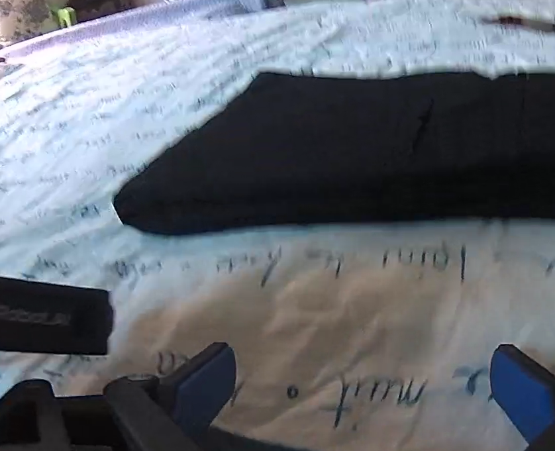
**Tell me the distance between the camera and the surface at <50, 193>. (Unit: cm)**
37.7

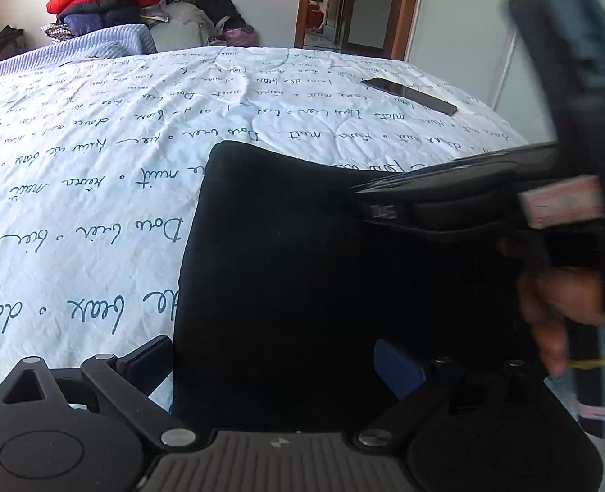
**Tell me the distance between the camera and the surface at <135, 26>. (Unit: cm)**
85.1

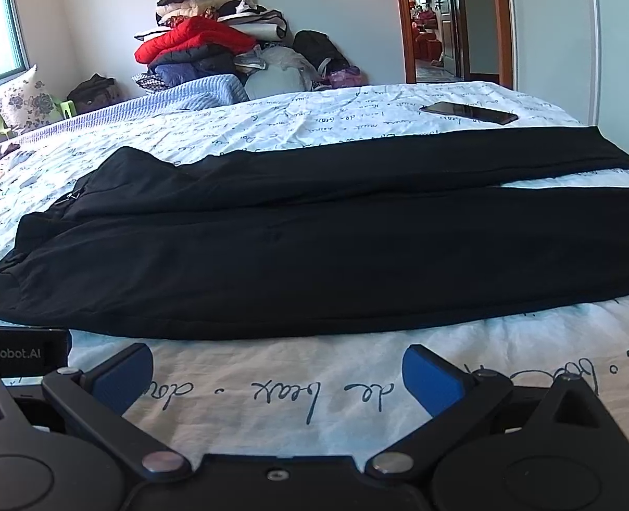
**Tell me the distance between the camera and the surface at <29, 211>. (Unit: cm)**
46.1

